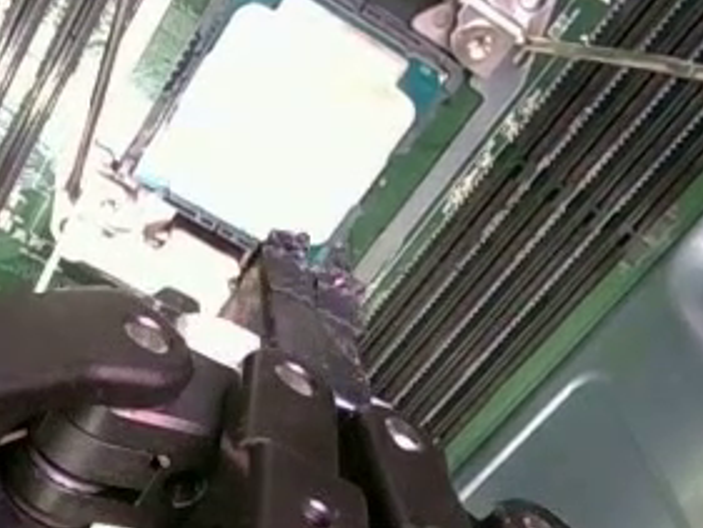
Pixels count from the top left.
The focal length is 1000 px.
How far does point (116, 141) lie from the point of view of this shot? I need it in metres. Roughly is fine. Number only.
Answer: 0.21
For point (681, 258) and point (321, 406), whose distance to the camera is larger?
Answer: point (681, 258)
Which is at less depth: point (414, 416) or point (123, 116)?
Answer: point (123, 116)
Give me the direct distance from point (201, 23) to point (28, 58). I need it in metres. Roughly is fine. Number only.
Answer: 0.04
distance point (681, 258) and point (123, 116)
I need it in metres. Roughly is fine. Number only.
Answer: 0.13
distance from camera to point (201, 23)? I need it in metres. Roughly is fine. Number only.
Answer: 0.20
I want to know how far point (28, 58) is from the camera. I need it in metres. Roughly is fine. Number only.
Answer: 0.20
